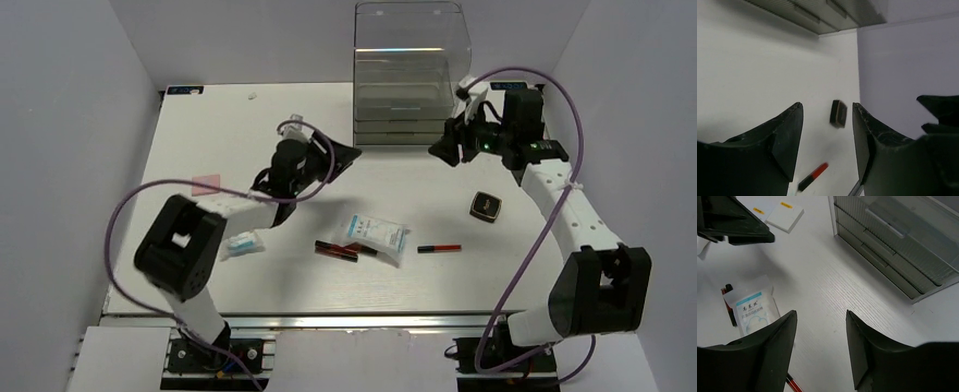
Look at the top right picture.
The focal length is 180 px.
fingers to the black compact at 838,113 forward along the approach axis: 16.1cm.
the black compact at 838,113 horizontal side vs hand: Right.
